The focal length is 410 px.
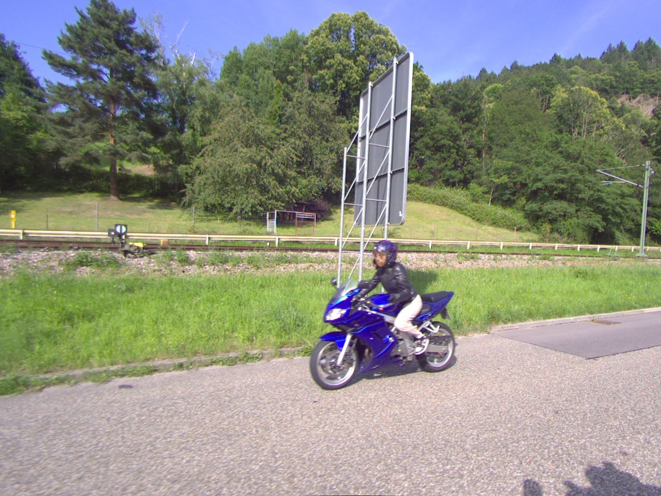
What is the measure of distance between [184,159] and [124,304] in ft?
119

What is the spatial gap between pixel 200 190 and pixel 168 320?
31.6 metres

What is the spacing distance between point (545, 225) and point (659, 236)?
3023 centimetres

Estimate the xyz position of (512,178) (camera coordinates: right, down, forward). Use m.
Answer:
(25.60, -9.41, 55.71)

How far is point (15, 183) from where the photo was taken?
39895 mm

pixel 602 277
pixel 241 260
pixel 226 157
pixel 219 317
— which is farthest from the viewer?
pixel 226 157

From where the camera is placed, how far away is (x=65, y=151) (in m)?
41.1

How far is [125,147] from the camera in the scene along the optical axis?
138ft

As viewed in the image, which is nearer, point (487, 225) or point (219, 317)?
point (219, 317)

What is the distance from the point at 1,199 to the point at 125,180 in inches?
425

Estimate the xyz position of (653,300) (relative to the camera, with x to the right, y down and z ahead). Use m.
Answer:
(9.22, 1.43, 10.99)

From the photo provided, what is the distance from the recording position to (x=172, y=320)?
642 cm

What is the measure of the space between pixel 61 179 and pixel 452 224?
4063 centimetres

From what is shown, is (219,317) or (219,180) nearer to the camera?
(219,317)

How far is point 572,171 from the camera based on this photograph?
4436cm

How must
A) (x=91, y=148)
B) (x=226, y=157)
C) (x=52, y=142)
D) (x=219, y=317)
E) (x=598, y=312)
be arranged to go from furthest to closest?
1. (x=91, y=148)
2. (x=52, y=142)
3. (x=226, y=157)
4. (x=598, y=312)
5. (x=219, y=317)

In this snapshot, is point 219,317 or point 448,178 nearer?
point 219,317

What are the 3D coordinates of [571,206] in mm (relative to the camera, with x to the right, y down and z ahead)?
(28804, -4726, 46661)

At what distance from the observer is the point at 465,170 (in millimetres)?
62344

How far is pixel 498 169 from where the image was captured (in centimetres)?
5519

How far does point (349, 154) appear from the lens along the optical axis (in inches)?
346

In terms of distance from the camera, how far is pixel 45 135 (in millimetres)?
39299

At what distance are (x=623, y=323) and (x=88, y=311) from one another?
1004 centimetres
